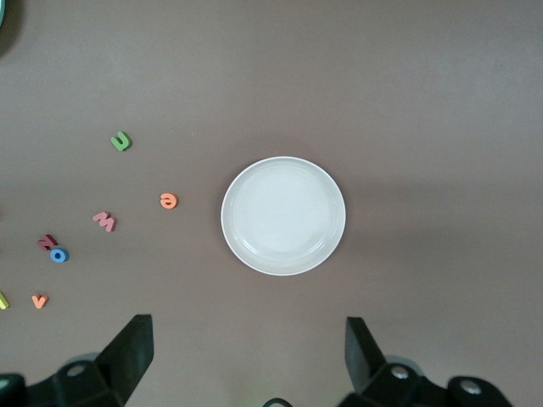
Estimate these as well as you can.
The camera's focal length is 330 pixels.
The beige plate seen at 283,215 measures 19.9 cm across.
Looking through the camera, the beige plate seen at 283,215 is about 54.3 cm away.
